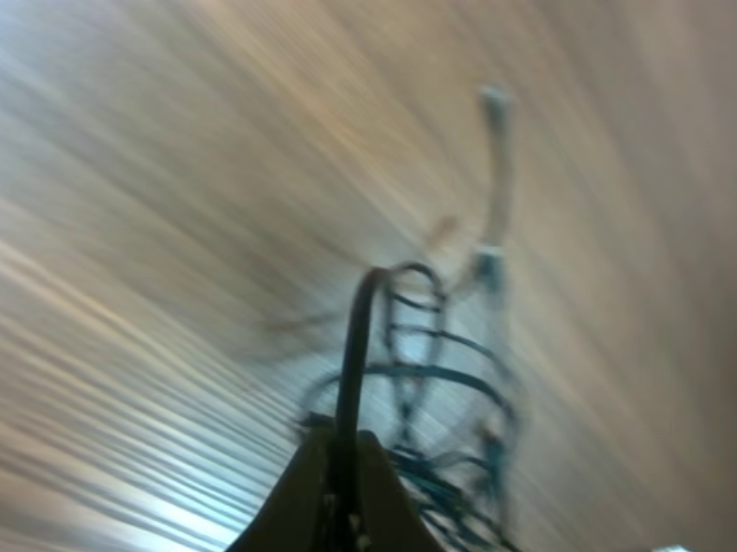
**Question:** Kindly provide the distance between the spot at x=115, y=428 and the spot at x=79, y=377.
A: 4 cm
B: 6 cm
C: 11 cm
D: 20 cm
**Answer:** A

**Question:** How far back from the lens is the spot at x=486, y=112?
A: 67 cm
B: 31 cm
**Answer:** B

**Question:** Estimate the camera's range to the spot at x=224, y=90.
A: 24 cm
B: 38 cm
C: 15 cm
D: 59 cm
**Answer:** A

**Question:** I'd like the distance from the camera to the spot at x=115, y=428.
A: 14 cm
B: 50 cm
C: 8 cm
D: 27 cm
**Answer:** D

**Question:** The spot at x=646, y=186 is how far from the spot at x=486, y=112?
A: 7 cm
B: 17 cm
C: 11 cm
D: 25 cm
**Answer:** B

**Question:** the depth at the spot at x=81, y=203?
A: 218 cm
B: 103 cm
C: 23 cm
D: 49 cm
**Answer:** C

